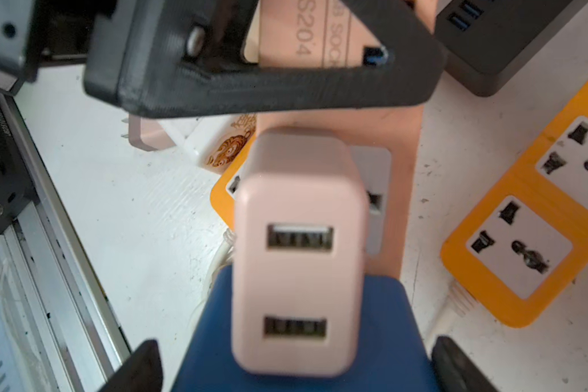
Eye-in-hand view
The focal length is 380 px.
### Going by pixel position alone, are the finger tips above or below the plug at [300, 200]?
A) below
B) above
A

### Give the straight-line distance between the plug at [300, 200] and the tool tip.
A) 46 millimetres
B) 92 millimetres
A

